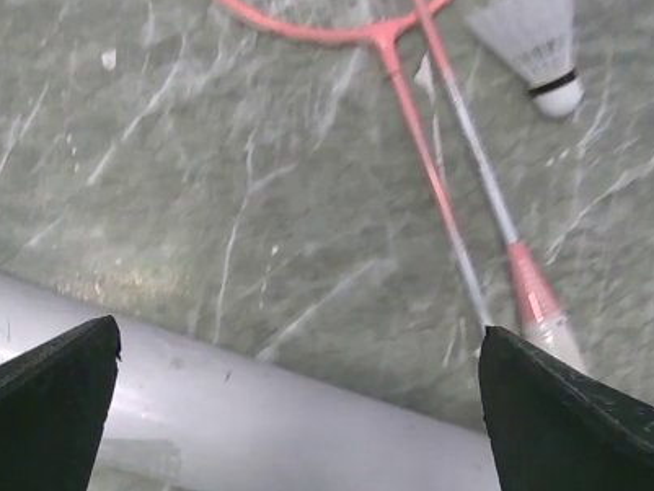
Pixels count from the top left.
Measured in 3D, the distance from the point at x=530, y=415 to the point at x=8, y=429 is 8.7 centimetres.
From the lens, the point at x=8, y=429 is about 9.8 centimetres away.
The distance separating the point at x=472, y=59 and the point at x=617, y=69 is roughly 9.6 centimetres.
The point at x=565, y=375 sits 10.9 centimetres from the camera.
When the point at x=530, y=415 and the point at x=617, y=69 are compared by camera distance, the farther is the point at x=617, y=69.
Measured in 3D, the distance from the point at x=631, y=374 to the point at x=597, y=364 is 2.3 centimetres.
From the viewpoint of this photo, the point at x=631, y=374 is 37.1 centimetres away.
